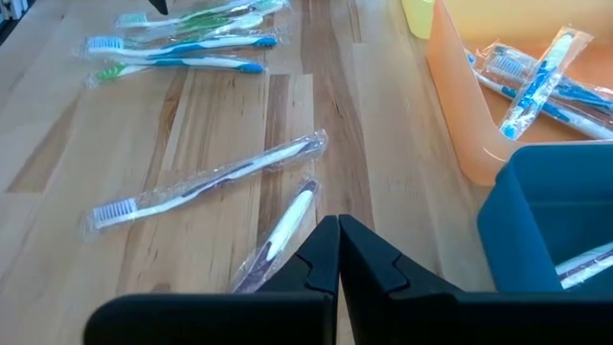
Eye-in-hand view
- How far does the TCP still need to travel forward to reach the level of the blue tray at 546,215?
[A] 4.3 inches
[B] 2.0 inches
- A
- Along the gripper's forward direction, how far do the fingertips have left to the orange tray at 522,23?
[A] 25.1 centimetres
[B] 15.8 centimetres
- A
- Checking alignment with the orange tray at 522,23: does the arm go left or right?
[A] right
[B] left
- A
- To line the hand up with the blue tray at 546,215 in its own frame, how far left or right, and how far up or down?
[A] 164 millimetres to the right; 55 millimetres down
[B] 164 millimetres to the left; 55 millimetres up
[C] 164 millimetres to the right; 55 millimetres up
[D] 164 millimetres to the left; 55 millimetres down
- A
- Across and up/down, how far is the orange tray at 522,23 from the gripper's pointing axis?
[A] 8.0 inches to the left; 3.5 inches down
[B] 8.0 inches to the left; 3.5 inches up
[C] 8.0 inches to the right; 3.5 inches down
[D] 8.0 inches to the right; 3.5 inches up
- D
